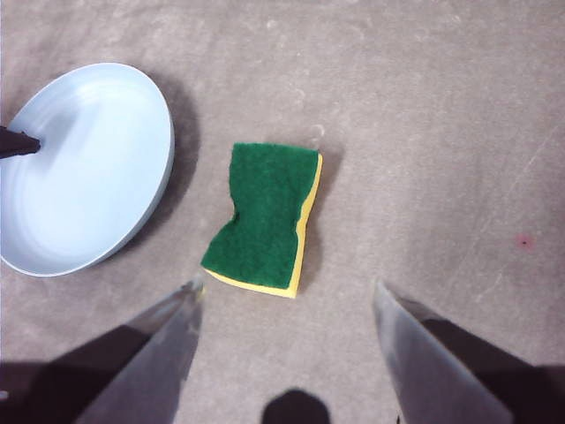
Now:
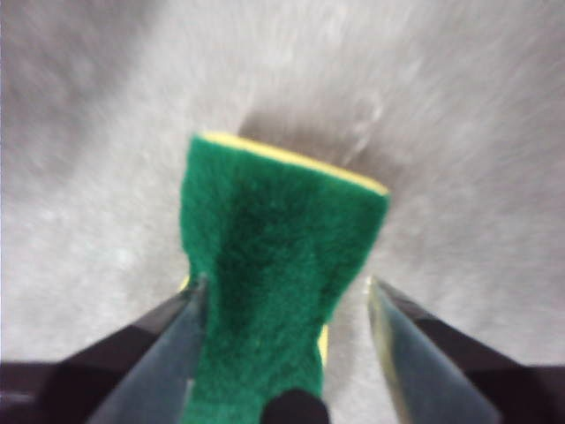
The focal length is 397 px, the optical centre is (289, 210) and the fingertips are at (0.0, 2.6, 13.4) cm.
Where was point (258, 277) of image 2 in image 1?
[262, 193]
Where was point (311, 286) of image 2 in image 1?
[287, 196]
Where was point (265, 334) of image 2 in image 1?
[266, 217]
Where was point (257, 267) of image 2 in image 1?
[261, 188]
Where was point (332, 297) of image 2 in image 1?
[298, 201]
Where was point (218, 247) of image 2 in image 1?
[245, 186]
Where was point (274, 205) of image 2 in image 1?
[268, 161]
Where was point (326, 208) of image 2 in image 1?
[290, 160]
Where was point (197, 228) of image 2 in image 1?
[236, 181]
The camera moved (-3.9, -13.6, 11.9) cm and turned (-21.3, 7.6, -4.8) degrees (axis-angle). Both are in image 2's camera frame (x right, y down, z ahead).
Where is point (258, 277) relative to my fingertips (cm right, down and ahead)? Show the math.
In image 1: (262, 193)
Lens distortion: small
Corrected for the turn = (262, 193) rotated by (21.3, -7.6, 4.8) degrees = (211, 28)
Shift in y = 28 − 277 = -249 px
Pixels from centre = 28 − 210 = -182 px
Depth = (focal length × move down − pixels from centre × move ahead) / shift = (397 × (-13.6) − (-182) × 11.9) / (-249) = (-5399.2 − (-2165.8)) / (-249) = -3233.4 / (-249) = 13.0 cm
Right of the camera = (x − centre x) × depth / focal length = (258 − 289) × 13.0 / 397 = -1.0 cm
Down from the camera = (y − centre y) × depth / focal length = (277 − 210) × 13.0 / 397 = 2.2 cm
Offset = (right, down, depth) − fingertips = (-1.0, 2.2, 13.0) − (0.0, 2.6, 13.4) = (-1.0, -0.4, -0.4) cm
Between the fingers? yes
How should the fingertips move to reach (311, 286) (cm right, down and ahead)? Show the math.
In image 1: (287, 196)
Lens distortion: small
Corrected for the turn = (287, 196) rotated by (21.3, -7.6, 4.8) degrees = (239, 35)
Shift in y = 35 − 286 = -251 px
Pixels from centre = 35 − 210 = -175 px
Depth = (focal length × move down − pixels from centre × move ahead) / shift = (397 × (-13.6) − (-175) × 11.9) / (-251) = (-5399.2 − (-2082.5)) / (-251) = -3316.7 / (-251) = 13.2 cm
Right of the camera = (x − centre x) × depth / focal length = (311 − 289) × 13.2 / 397 = 0.7 cm
Down from the camera = (y − centre y) × depth / focal length = (286 − 210) × 13.2 / 397 = 2.5 cm
Offset = (right, down, depth) − fingertips = (0.7, 2.5, 13.2) − (0.0, 2.6, 13.4) = (0.7, -0.1, -0.2) cm
Between the fingers? yes
